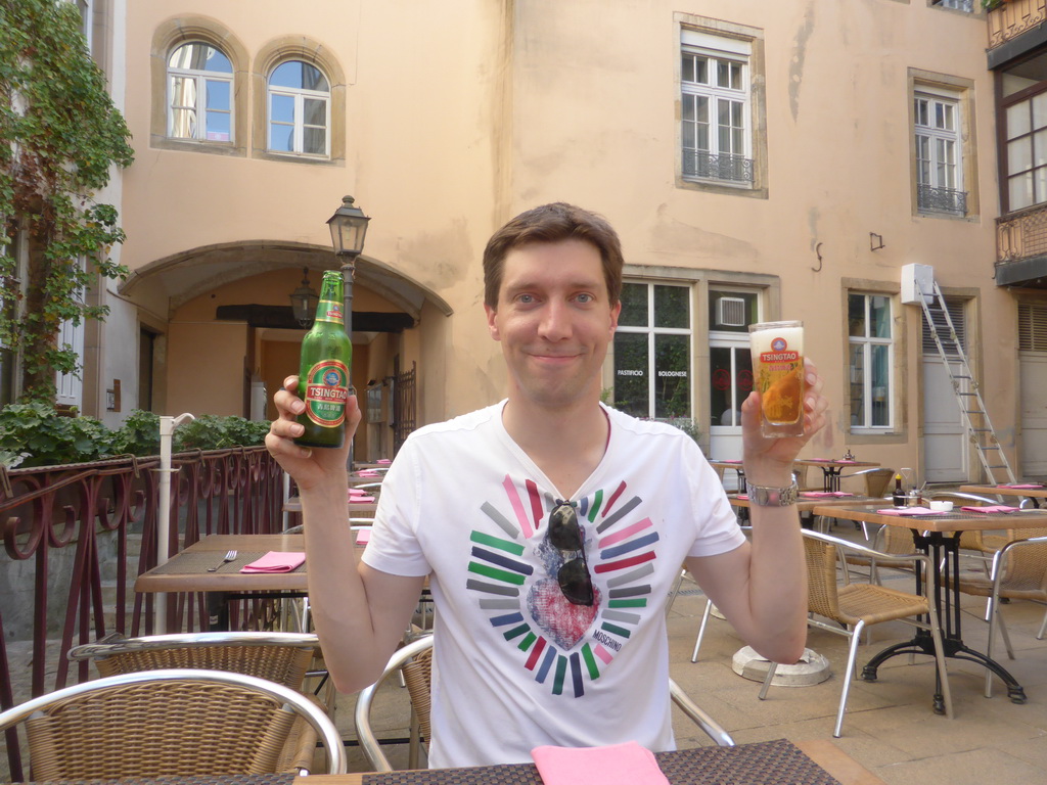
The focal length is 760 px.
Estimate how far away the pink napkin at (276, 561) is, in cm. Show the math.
Opposite edges: (244, 565), (301, 565)
Physical span ≈ 17.2 cm
Span in pixels = 301 - 244 = 57 px
Distance from the camera = focal length · physical span / span in pixels = 760 · 17.2 / 57 = 229.3 cm
